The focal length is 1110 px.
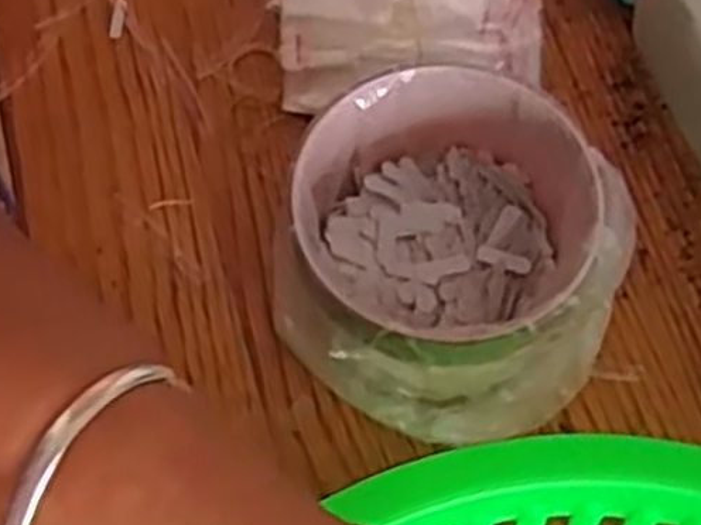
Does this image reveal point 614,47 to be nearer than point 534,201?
No

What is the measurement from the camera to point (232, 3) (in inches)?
21.08

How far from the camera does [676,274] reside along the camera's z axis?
0.489 metres

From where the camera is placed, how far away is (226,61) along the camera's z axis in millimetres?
525

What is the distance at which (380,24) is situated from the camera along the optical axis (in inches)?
19.55

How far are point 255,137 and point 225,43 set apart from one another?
0.172 ft

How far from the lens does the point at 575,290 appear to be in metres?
0.398

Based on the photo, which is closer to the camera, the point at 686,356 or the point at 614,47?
the point at 686,356

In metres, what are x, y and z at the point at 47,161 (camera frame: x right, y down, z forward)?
(-0.140, -0.047, 0.507)

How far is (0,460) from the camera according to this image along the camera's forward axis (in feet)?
0.751

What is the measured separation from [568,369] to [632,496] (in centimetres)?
11.5

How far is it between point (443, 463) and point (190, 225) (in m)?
0.196

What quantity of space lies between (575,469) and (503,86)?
157 millimetres

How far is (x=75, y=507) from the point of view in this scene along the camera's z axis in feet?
0.709

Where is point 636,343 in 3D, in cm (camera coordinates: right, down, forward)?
(12.0, 3.4, 47.6)

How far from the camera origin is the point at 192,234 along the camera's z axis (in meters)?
0.490

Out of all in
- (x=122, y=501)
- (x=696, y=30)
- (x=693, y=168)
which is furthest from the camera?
(x=693, y=168)

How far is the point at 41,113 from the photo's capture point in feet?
1.700

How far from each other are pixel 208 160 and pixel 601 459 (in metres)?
0.243

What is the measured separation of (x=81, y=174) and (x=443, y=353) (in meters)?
0.204

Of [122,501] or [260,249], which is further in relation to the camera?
[260,249]

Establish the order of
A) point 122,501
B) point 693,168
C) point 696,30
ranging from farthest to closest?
point 693,168 → point 696,30 → point 122,501

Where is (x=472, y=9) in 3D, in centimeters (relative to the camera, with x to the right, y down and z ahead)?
(5.4, -11.3, 50.0)
